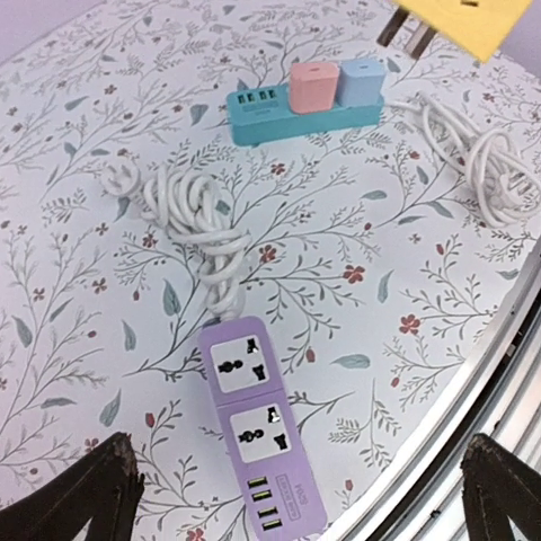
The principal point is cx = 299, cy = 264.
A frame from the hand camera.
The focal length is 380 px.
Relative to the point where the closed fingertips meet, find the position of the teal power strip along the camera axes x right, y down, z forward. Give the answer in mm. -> [-36, -195, 250]
